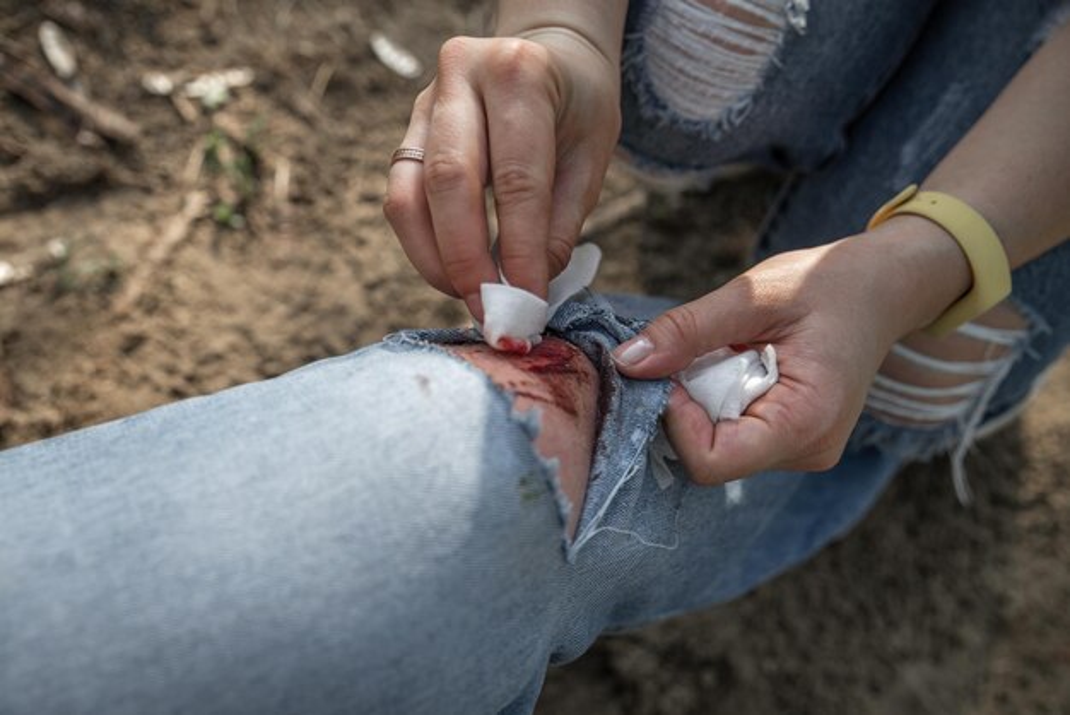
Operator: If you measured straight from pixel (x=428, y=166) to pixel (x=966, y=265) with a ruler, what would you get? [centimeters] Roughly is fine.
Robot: 19
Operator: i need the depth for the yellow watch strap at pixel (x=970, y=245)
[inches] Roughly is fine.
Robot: 20
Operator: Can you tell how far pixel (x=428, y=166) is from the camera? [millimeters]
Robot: 456
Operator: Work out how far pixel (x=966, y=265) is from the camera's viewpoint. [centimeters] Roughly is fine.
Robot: 50
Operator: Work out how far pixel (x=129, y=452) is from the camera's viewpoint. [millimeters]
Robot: 391
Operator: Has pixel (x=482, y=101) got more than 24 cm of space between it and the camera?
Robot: Yes
